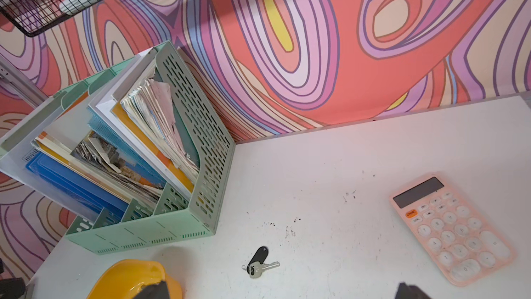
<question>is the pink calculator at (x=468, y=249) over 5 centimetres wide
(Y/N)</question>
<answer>Y.</answer>
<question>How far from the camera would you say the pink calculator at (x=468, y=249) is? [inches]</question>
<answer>Approx. 12.3 inches.</answer>
